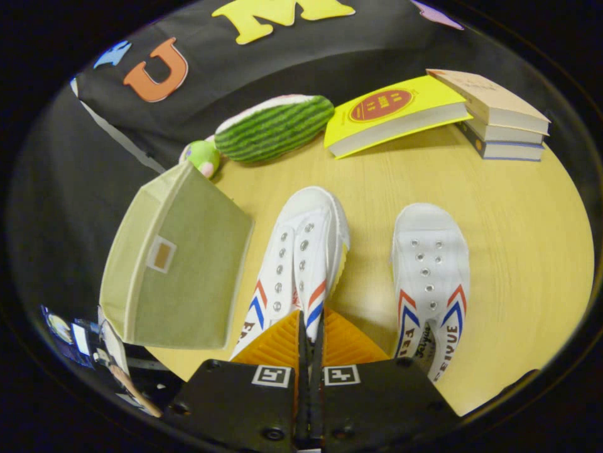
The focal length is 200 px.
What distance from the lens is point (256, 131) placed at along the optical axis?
0.36m

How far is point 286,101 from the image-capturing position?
0.34m

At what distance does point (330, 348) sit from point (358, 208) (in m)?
0.23

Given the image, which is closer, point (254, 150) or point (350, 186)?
point (350, 186)

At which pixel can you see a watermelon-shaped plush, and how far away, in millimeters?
(272, 126), 353 millimeters

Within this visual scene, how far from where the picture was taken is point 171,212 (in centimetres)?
21.6

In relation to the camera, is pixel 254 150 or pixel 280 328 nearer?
pixel 280 328

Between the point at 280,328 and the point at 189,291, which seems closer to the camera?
the point at 280,328

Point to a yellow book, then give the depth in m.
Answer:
[392, 113], 0.246 m

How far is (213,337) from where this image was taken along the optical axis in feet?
0.78

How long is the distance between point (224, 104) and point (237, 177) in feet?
1.21

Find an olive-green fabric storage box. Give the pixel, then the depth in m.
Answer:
(179, 270), 0.216 m

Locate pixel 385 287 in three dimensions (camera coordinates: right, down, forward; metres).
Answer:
(0.095, 0.079, 0.207)

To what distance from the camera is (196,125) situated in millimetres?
617

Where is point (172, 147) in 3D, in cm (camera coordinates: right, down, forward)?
(-60.3, -41.8, 72.4)

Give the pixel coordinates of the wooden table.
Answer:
[519,252]

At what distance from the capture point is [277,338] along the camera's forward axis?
98mm

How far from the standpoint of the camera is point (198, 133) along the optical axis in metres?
0.66

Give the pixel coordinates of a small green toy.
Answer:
(203, 156)

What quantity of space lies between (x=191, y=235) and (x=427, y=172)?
359 mm

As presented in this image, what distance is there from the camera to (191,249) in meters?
0.24

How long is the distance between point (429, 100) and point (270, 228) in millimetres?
356
